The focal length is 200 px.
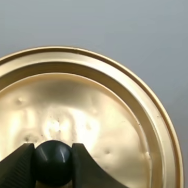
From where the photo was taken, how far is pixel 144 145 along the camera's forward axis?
0.495 ft

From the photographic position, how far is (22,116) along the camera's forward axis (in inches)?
5.68

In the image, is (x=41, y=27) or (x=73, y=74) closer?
(x=73, y=74)

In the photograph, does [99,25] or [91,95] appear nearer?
[91,95]

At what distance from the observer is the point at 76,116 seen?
15.1cm

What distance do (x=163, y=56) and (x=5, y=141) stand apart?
0.295 metres

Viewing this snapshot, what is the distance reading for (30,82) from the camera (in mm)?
154

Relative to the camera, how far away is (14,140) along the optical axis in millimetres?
137

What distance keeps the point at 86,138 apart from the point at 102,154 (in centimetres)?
1.6

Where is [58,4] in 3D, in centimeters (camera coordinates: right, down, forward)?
(-4.4, -11.2, 25.2)

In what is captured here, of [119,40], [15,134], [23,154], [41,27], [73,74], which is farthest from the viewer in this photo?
[119,40]

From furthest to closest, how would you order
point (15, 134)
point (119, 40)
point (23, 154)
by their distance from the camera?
1. point (119, 40)
2. point (15, 134)
3. point (23, 154)

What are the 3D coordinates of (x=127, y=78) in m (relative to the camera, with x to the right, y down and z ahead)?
(0.025, -0.012, 0.156)

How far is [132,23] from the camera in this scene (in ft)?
0.991

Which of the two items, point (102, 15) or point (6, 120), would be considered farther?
point (102, 15)

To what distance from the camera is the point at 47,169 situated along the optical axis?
4.30 inches

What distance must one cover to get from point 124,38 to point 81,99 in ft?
0.603

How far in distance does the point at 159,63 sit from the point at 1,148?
0.963 feet

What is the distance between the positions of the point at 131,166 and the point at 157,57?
24.3 centimetres

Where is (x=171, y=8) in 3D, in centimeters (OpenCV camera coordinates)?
(11.5, -12.9, 31.7)

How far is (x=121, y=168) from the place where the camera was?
144 millimetres

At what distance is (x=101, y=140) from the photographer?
0.148 metres

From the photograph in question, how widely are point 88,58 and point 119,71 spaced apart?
25 mm
